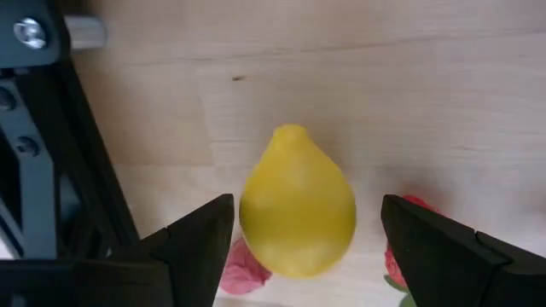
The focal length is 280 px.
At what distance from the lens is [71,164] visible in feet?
0.41

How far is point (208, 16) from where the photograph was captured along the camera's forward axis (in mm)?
103

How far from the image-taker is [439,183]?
11.5 cm

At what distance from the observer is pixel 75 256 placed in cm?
13.2

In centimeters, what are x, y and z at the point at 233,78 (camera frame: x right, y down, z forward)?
(-1.7, -3.1, 11.2)

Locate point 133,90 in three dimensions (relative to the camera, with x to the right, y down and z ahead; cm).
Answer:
(-6.4, -3.0, 12.4)

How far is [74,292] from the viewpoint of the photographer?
0.04 m

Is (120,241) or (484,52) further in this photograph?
(120,241)

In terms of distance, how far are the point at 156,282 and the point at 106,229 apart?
105 mm

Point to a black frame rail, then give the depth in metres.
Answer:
[43,170], 0.118 metres

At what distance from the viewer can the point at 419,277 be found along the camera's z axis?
0.267ft

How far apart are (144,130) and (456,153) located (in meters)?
0.14

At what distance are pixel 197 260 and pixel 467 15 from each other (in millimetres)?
115

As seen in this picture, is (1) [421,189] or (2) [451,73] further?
(1) [421,189]

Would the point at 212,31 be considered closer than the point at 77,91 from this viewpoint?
Yes

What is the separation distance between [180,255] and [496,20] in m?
0.12

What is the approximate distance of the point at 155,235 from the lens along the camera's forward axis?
0.224 ft

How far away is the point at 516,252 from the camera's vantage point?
0.203ft
